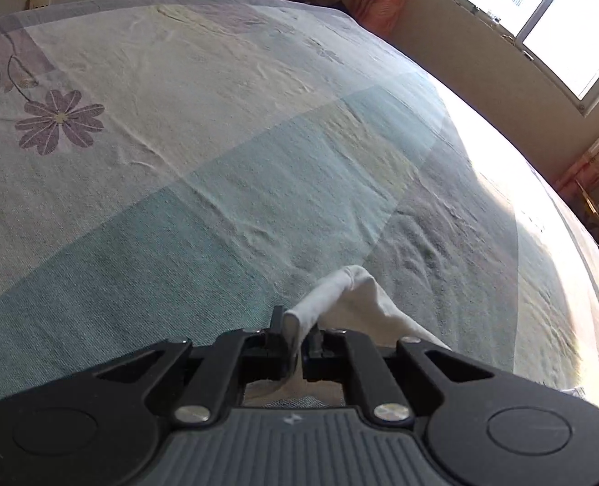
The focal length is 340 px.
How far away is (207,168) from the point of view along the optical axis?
0.307 m

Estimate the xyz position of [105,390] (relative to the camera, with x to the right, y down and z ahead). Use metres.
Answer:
(-0.042, 0.032, 0.060)

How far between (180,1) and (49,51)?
1.277ft

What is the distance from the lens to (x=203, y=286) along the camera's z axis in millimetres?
238

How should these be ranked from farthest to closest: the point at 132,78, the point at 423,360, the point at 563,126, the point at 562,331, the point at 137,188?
the point at 563,126 → the point at 562,331 → the point at 132,78 → the point at 137,188 → the point at 423,360

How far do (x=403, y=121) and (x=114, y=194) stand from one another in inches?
21.85

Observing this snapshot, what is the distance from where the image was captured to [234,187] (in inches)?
12.16

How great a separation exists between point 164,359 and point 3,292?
7.11 inches

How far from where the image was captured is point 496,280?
431 mm

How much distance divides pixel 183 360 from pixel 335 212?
0.916 feet

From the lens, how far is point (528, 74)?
1697 millimetres

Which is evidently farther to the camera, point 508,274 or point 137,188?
point 508,274

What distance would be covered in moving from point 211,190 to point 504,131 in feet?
7.716

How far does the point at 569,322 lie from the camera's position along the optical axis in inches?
19.46

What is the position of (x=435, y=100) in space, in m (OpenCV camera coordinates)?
(0.416, -0.432, 0.913)

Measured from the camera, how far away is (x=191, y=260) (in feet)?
0.806

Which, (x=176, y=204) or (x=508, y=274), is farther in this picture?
(x=508, y=274)

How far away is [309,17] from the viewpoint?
906 millimetres

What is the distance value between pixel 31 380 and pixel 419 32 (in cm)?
252.5

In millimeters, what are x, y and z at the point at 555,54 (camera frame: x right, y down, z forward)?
(1823, -1311, 1596)

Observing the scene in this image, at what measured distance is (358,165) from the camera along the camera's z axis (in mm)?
432

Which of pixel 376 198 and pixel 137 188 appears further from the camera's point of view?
pixel 376 198

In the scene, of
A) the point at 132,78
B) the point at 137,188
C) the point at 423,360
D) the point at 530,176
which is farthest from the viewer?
the point at 530,176
